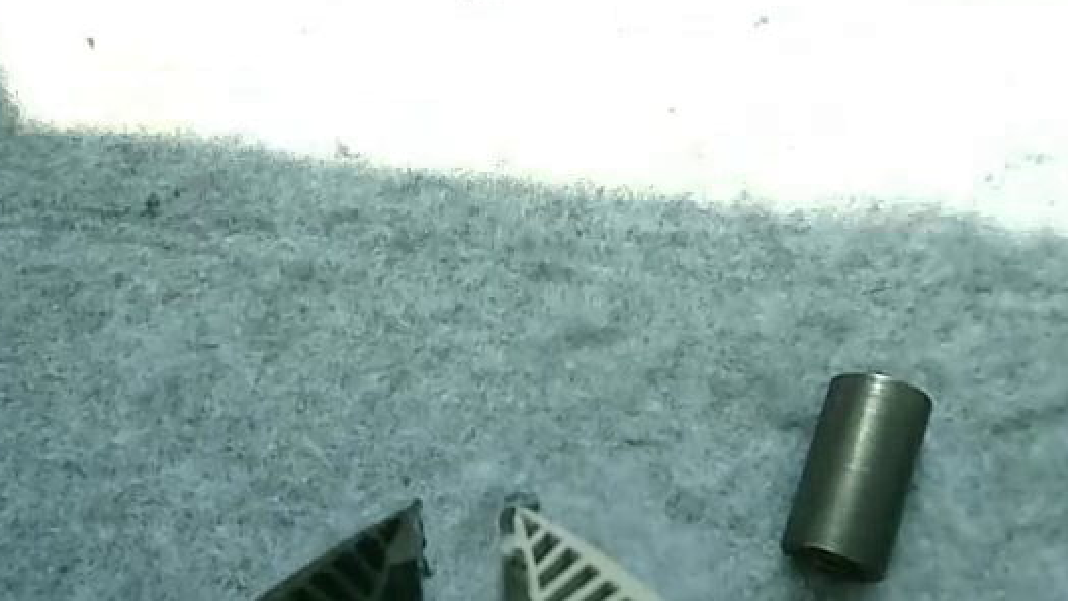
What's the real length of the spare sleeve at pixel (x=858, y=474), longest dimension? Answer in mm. 37
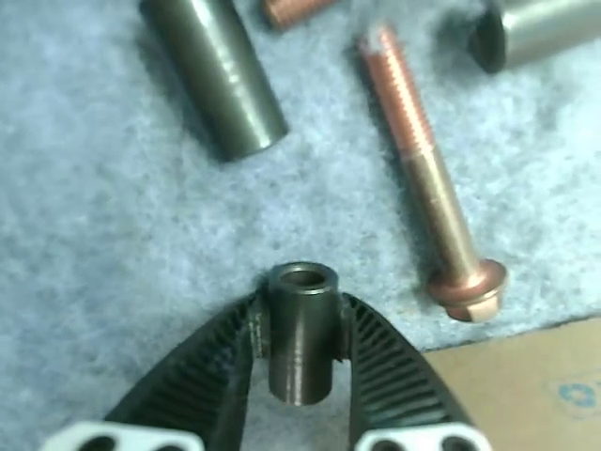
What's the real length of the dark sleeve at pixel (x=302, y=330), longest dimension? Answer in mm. 36
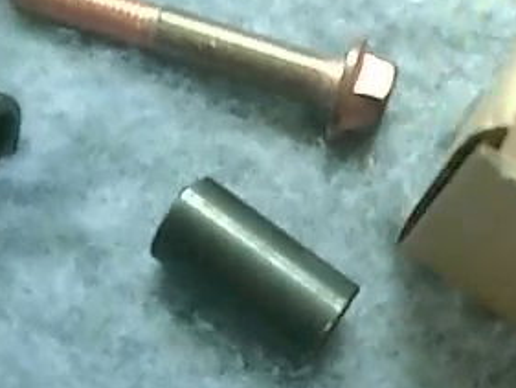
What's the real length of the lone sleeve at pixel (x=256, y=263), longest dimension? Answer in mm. 35
